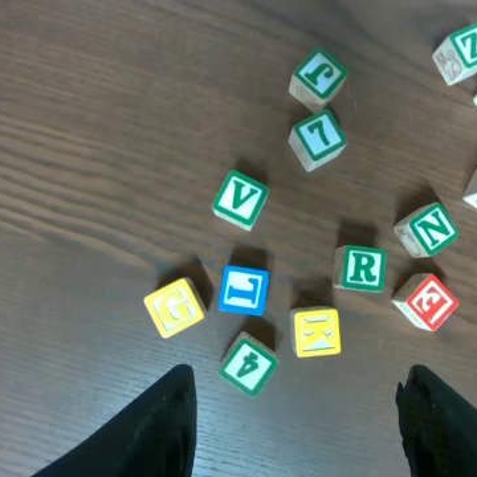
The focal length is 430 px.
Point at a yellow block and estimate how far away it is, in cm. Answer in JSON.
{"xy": [176, 309], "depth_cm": 28.1}
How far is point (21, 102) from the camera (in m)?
0.31
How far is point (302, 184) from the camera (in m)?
0.33
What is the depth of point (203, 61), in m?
0.33
